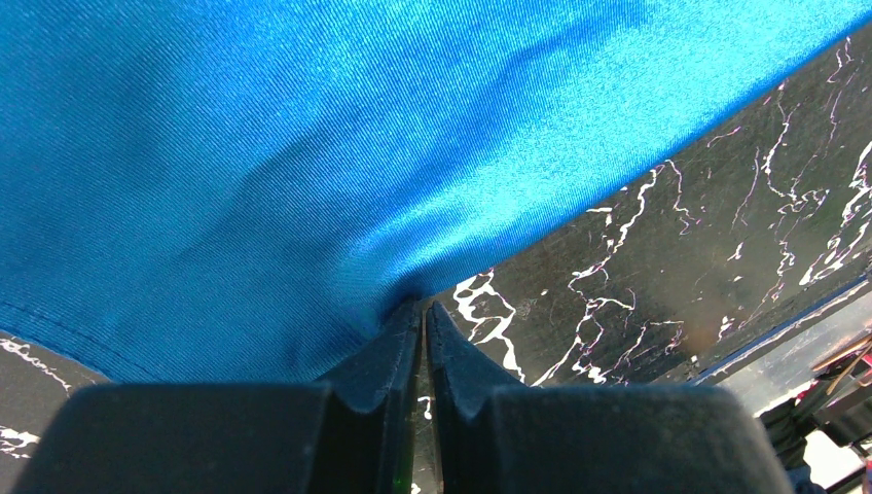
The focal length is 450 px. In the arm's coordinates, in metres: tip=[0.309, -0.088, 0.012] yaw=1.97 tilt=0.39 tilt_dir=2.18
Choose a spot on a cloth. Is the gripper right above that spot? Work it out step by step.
Cloth: at (280, 160)
Spot straight below the gripper: (419, 302)
Offset right in the image ≈ -0.031 m
Offset up in the image ≈ 0.065 m
Image right, in the arm's axes = (cos(yaw), sin(yaw)) = (cos(1.97), sin(1.97)) = (-0.389, 0.921)
Image up, in the arm's axes = (-sin(yaw), cos(yaw)) = (-0.921, -0.389)
Move = offset right × image right + offset up × image up = -0.031 × (-0.389, 0.921) + 0.065 × (-0.921, -0.389) = (-0.048, -0.054) m
Target = tip + move = (0.309, -0.088) + (-0.048, -0.054) = (0.261, -0.142) m
Length of the move = √((-0.048)² + (-0.054)²) = 0.072 m
Lined up (within 0.02 m)? 0.072 ≥ 0.02, so no
